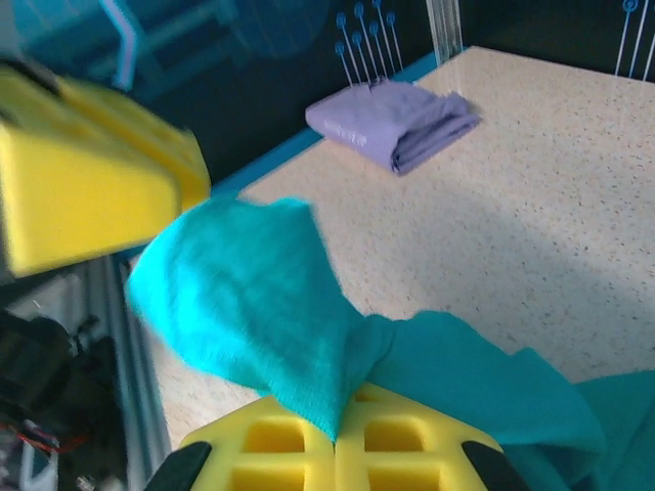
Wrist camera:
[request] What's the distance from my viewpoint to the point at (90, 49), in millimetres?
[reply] 534 millimetres, roughly.
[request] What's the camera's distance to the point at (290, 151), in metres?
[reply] 0.701 metres or so.
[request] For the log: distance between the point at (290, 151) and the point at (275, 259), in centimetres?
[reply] Straight line: 64.8 centimetres.
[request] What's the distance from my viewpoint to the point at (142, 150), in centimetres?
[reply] The camera is 11.1 centimetres from the point at (142, 150).
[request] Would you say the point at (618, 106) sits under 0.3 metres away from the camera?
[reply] no
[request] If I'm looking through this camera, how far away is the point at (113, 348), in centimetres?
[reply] The point at (113, 348) sits about 50.6 centimetres away.
